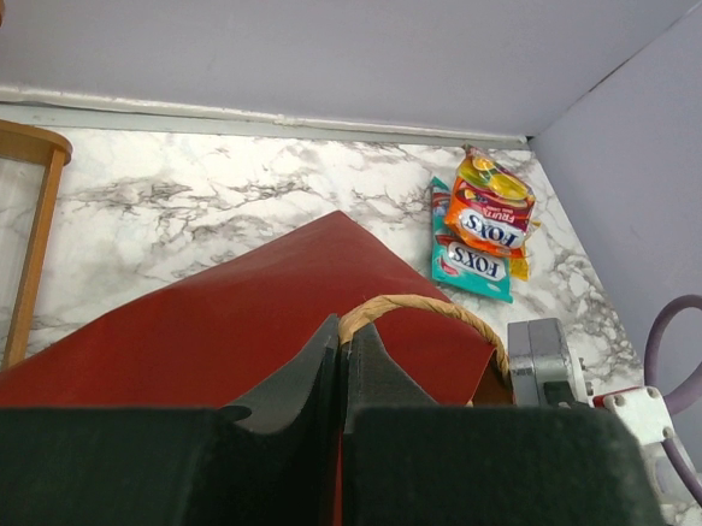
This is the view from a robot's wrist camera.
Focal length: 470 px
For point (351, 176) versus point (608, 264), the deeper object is point (608, 264).
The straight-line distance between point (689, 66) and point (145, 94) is 0.780 m.
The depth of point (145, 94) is 0.509 m.
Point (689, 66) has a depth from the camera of 0.706 m.
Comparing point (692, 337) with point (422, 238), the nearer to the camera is point (422, 238).
